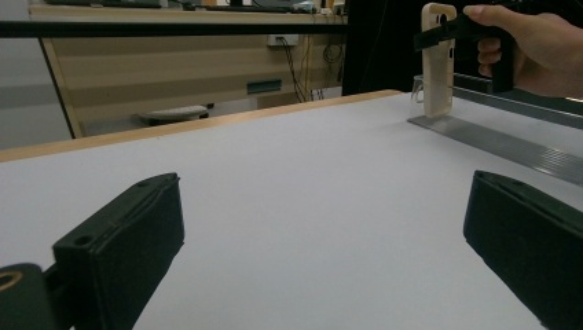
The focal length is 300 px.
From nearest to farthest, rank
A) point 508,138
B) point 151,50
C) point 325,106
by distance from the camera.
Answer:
point 508,138 < point 325,106 < point 151,50

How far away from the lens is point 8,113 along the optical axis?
3.572 ft

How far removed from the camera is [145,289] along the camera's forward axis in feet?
0.239

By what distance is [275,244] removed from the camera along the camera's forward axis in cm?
23.3

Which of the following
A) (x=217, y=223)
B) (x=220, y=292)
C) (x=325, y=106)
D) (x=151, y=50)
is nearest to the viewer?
(x=220, y=292)

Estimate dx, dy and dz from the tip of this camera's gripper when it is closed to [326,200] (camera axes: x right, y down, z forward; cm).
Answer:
(2.4, 2.6, 17.5)

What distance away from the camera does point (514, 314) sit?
185 mm

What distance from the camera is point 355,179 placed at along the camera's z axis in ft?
1.068

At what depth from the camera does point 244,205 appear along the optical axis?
0.276m

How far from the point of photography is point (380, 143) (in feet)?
1.361

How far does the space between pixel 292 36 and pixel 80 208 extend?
1507 mm

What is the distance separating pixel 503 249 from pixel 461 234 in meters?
0.196

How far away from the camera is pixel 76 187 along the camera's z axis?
291mm

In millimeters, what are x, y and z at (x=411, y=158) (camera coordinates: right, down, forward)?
(150, -8, 374)

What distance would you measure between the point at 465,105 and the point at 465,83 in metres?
0.078

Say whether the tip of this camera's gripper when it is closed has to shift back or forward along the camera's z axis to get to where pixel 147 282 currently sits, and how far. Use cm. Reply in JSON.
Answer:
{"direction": "back", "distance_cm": 3.9}

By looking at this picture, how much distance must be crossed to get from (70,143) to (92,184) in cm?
18.0

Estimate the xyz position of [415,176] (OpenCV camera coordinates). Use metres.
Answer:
(0.139, 0.013, 0.334)

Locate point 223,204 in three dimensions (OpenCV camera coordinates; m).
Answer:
(-0.064, 0.036, 0.276)

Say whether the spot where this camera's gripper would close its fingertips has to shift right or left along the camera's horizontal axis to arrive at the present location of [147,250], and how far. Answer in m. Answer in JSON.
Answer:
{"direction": "left", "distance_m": 0.045}

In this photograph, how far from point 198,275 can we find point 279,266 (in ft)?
0.183

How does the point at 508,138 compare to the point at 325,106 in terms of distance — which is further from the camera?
the point at 325,106

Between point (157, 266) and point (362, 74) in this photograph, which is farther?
point (362, 74)

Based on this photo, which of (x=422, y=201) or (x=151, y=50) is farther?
(x=151, y=50)

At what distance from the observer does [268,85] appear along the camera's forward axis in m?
1.656

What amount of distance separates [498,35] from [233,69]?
1299 millimetres

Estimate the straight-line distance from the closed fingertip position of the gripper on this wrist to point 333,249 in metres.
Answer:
0.132
